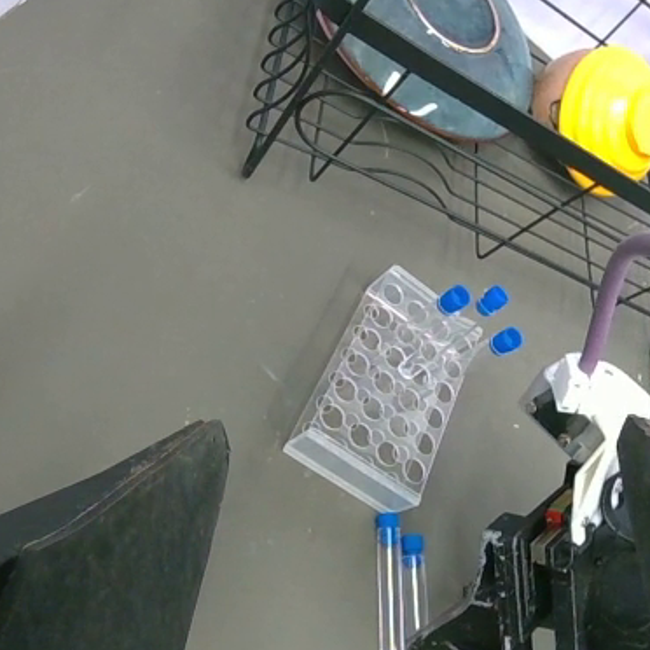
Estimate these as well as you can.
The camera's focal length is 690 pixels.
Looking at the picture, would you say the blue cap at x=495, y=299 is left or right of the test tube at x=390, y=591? right
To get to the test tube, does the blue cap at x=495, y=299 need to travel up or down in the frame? down
